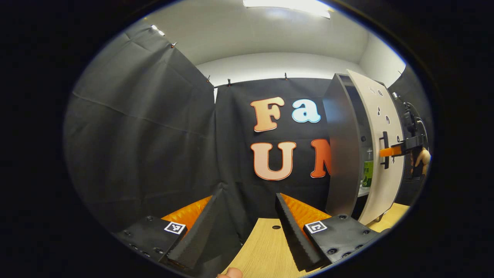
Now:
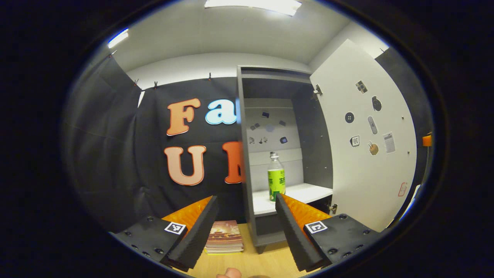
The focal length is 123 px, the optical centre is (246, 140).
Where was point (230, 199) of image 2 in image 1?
[312, 192]
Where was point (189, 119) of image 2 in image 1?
[276, 117]
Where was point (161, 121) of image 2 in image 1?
[244, 118]
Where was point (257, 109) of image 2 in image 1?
hidden
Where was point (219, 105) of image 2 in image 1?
[303, 105]
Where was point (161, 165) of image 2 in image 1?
[243, 161]
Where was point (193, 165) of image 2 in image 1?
[282, 160]
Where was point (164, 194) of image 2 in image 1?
[242, 189]
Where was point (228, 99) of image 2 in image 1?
[310, 98]
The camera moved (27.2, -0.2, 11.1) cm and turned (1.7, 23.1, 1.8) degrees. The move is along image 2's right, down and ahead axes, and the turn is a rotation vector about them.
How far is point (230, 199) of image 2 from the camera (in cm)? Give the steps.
Match in image 1: (312, 192)
Lens distortion: too large to triangulate
Estimated depth ≈ 72.5 cm
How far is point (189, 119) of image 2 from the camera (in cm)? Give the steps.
Match in image 1: (276, 117)
Lens distortion: too large to triangulate
Estimated depth ≈ 85.2 cm
